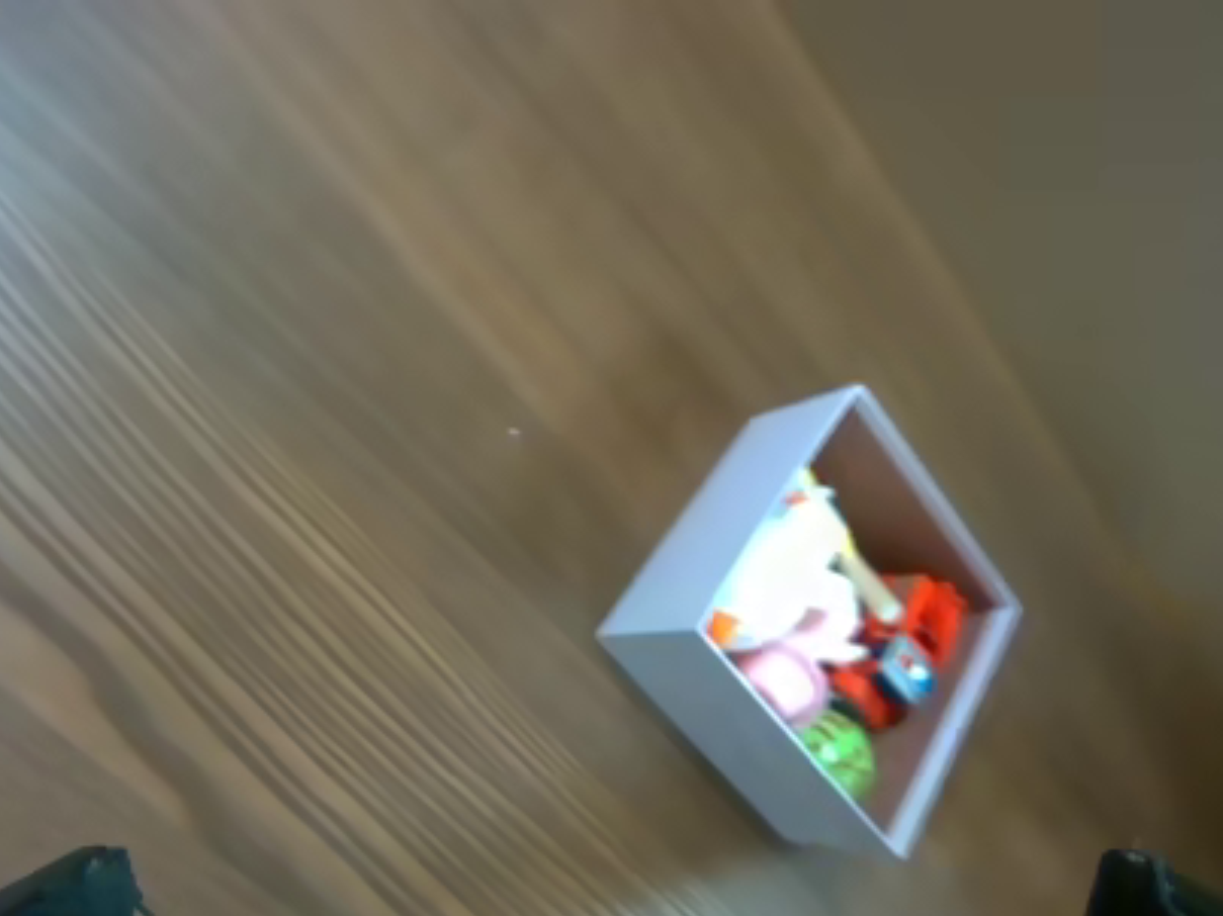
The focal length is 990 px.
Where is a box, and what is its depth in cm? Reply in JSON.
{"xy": [699, 544], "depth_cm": 54.5}
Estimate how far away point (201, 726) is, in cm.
42.2
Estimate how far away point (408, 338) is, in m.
0.504
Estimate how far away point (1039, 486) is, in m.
0.826
